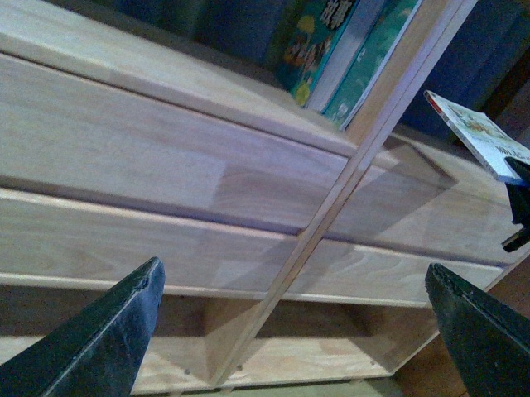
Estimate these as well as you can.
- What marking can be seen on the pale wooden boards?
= Wood grain with darker knots
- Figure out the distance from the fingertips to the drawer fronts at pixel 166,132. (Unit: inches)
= 12.1
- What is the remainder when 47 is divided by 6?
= The remainder is 5.
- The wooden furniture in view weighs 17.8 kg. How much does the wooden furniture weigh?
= The wooden furniture weighs 17.8 kg.
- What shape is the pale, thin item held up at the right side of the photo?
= It is flat and rectangular.
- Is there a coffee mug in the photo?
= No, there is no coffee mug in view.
